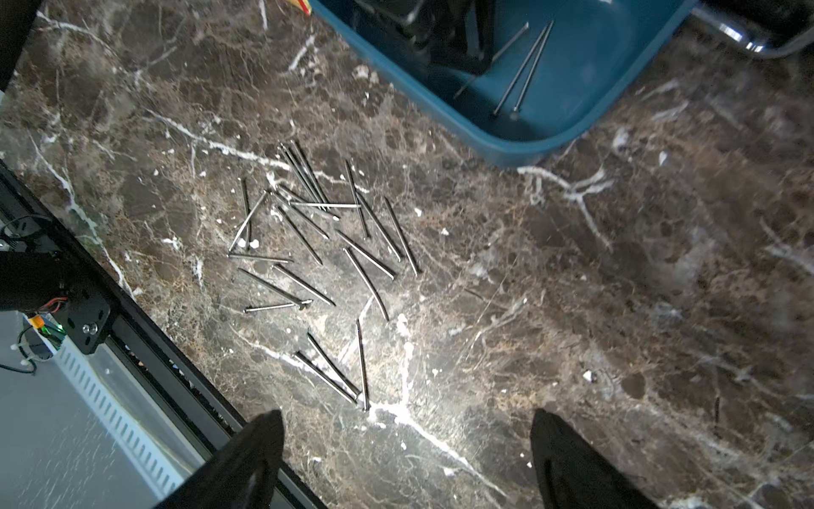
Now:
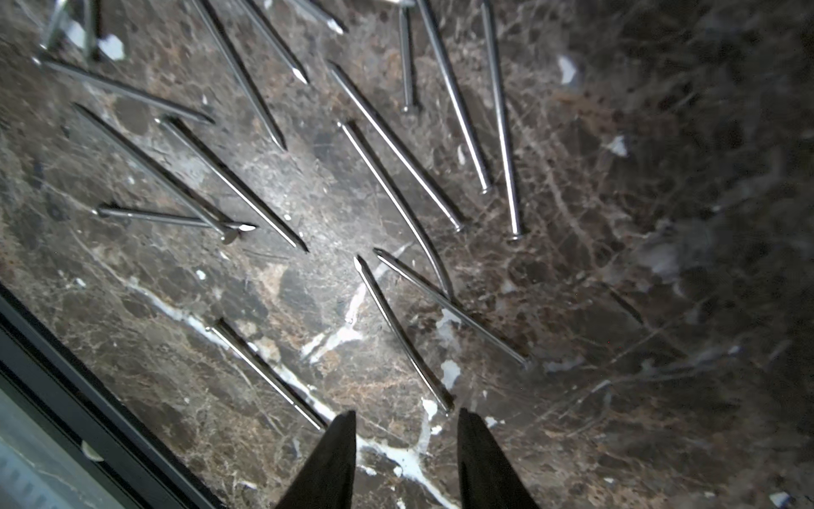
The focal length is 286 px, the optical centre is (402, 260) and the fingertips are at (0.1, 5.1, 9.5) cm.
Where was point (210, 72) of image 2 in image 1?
[291, 243]
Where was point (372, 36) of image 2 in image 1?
[349, 217]
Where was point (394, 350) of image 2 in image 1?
[381, 344]
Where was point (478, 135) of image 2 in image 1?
[393, 241]
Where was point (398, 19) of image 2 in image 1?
[357, 210]
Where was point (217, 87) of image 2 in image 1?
[294, 248]
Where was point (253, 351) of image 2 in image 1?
[314, 365]
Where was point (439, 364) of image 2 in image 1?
[402, 346]
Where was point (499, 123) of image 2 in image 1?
[399, 234]
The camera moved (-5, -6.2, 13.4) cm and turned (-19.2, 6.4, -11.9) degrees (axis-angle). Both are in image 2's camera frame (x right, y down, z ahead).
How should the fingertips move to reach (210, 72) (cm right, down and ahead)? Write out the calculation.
Match in image 1: (291, 243)
Lens distortion: small
Without the rotation = (291, 243) rotated by (19.2, -6.4, 11.9) degrees = (257, 107)
Disparity in x = 257 - 210 = 47 px
Pixels from centre = 257 - 402 = -145 px
Depth = (focal length · move right - pixels from centre · move ahead) / disparity = (286 · (-5) - (-145) · 13.4) / 47 = (-1430 - (-1943)) / 47 = 513 / 47 = 10.9 cm
Right of the camera ≈ -7.4 cm
Down from the camera ≈ -6.7 cm
Offset = (right, down, depth) - fingertips = (-7.4, -6.7, 10.9) - (0.1, 5.1, 9.5) = (-7.5, -11.8, 1.4) cm
Would closing now pinch that exact spot? no
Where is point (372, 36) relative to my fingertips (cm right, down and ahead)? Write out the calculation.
Match in image 1: (349, 217)
Lens distortion: small, but non-square pixels can throw off triangulation
Estimated depth ≈ 9.8 cm
Right of the camera ≈ -1.1 cm
Down from the camera ≈ -7.2 cm
Offset = (right, down, depth) - fingertips = (-1.1, -7.2, 9.8) - (0.1, 5.1, 9.5) = (-1.2, -12.3, 0.3) cm
Would closing now pinch that exact spot? no
